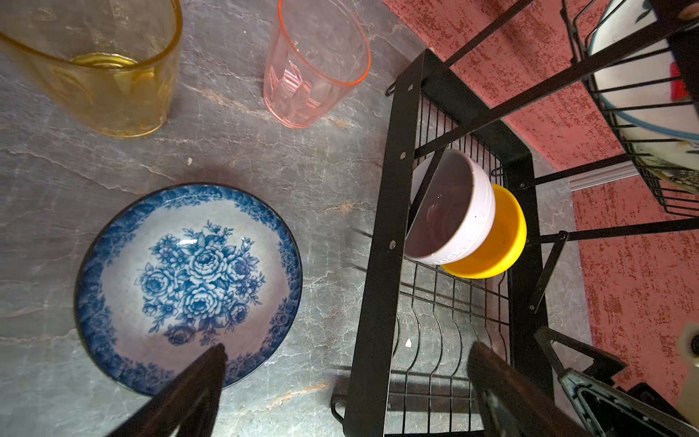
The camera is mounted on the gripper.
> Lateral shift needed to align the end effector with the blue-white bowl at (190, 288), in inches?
Left by 4.5 inches
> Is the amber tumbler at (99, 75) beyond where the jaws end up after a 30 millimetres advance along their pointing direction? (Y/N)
Y
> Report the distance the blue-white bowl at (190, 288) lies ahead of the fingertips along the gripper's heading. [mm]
82 millimetres
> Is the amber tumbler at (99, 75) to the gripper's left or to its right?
Left
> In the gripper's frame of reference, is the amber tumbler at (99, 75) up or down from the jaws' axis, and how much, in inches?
Up by 3.6 inches
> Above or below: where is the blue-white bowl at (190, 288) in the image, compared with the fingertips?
Above
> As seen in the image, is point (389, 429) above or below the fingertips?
Below
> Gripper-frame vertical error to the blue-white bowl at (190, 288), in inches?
Down by 1.5 inches
